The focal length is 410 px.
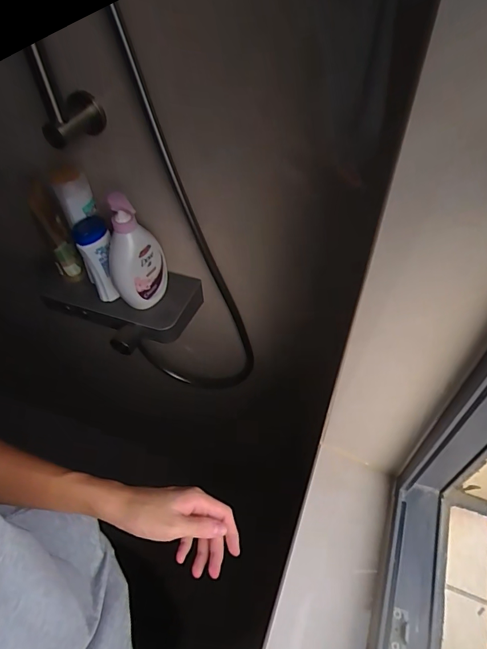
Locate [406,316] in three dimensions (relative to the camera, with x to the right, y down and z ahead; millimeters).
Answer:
(125, -6, 316)

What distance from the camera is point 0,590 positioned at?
0.29 m

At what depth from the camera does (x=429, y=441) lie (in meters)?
0.39

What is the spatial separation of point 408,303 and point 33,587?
0.38m

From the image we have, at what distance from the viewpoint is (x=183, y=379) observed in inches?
40.79

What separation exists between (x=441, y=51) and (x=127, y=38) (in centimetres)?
44.0

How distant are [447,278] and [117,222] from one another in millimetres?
500

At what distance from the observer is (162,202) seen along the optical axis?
0.66 metres

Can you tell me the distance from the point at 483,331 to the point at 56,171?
1.999 feet

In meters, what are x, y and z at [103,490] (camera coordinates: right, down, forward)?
(-0.159, 0.189, 0.467)

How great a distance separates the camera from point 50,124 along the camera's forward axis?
21.74 inches

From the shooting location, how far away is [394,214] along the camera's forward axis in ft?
0.84

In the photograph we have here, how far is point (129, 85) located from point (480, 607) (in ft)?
2.33

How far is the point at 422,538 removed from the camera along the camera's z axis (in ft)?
1.47

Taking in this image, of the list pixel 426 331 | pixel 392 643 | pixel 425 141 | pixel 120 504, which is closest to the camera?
pixel 425 141

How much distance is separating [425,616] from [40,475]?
1.409ft

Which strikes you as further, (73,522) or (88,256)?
(88,256)

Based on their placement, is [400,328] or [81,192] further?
[81,192]

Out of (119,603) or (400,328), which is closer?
(400,328)

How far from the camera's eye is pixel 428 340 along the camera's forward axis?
32.0 cm

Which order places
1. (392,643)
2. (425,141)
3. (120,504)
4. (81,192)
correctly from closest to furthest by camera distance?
(425,141) < (392,643) < (120,504) < (81,192)

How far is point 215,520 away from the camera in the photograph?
0.48m

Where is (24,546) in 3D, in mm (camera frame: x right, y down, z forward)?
(-174, 176, 326)
